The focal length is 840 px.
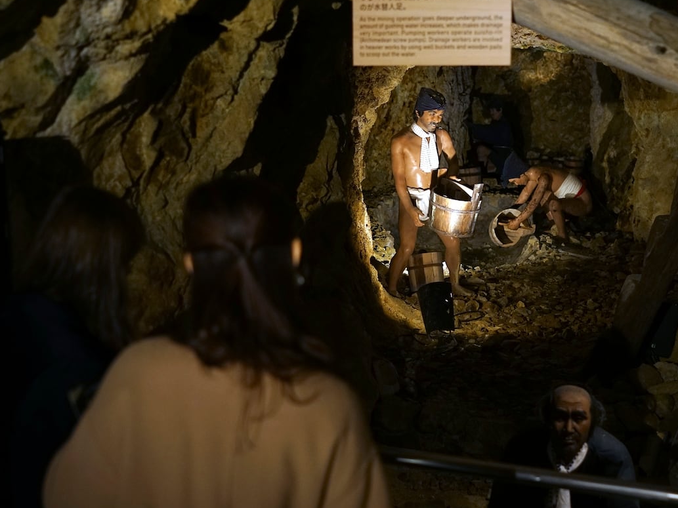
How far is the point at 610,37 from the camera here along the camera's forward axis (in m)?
3.96

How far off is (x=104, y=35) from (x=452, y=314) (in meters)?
5.36

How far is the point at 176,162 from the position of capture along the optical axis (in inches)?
197

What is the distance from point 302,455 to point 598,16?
2972 millimetres

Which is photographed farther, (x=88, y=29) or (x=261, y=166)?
(x=261, y=166)

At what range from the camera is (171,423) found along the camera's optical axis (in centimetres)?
183

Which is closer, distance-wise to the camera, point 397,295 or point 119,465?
point 119,465

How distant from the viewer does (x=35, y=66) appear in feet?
12.5

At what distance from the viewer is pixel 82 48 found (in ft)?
12.7

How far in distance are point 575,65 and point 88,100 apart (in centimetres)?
1419

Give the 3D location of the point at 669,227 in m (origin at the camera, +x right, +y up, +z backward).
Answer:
(2.75, 0.22, -6.82)

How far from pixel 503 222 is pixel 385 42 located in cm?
778

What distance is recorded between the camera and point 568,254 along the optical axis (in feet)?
37.0

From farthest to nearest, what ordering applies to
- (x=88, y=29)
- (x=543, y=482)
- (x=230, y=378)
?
(x=88, y=29) > (x=543, y=482) > (x=230, y=378)

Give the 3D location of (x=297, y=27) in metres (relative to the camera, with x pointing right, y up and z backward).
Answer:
(-0.29, 1.62, -5.94)

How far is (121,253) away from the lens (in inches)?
101

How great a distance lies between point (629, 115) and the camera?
39.9 feet

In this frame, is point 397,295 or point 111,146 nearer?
point 111,146

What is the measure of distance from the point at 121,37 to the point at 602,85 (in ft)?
35.8

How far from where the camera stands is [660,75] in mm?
3955

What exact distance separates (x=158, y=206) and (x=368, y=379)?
272 cm

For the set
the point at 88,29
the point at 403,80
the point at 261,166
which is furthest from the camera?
the point at 403,80

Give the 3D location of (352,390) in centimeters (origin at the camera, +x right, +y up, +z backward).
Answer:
(3, -31, -189)
